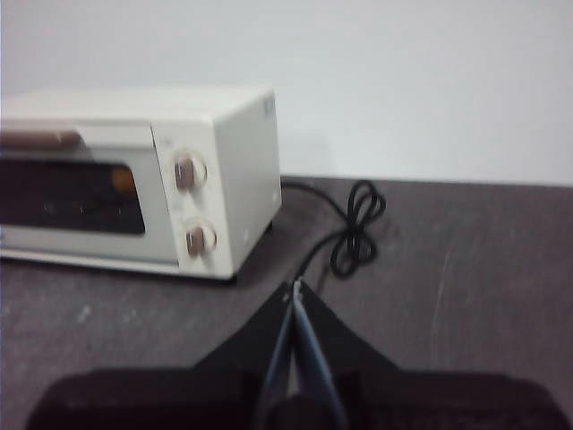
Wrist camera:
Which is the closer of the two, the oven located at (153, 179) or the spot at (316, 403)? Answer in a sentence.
Depth-wise, of the oven located at (153, 179) and the spot at (316, 403), the nearer is the spot at (316, 403).
